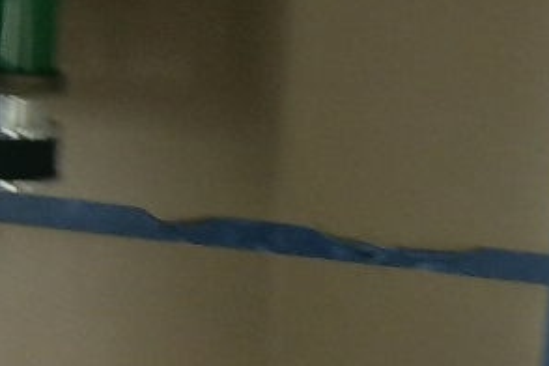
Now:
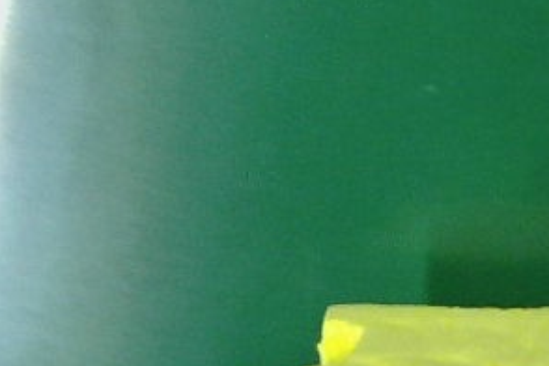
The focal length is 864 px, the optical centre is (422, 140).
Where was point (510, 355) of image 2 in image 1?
out of view
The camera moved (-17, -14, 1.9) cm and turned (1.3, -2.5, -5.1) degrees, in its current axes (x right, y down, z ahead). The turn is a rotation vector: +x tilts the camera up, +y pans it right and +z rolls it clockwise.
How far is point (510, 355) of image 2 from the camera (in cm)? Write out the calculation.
In image 1: out of view, so can't triangulate
Depth by eye ≈ 13.3 cm
